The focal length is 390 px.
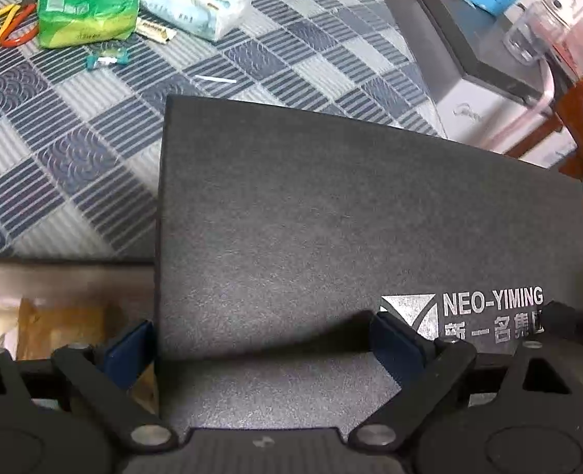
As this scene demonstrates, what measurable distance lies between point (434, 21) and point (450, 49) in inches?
3.96

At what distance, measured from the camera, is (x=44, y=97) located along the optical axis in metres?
0.364

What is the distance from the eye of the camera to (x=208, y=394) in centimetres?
12.7

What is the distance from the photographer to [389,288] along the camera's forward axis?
16.2 cm

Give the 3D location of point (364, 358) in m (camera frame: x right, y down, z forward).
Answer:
(0.030, 0.049, 0.149)

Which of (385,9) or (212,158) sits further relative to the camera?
(385,9)

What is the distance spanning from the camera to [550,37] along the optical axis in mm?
652

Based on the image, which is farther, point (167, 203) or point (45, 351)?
point (45, 351)

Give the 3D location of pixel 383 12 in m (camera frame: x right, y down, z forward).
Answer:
(0.204, -0.471, 0.700)

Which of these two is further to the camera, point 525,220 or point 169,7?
point 169,7

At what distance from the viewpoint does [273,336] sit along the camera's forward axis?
0.457ft

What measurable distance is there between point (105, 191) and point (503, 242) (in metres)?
0.347

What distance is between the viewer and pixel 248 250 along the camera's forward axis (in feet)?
0.476

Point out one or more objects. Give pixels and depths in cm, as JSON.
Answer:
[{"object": "box", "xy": [3, 323], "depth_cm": 24.0}, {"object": "black lid", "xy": [365, 220], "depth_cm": 16.6}]

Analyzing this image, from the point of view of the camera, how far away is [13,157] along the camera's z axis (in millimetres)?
325

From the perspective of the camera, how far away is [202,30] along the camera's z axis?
0.463m

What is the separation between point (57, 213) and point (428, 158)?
328mm

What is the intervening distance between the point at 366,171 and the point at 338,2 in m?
0.644
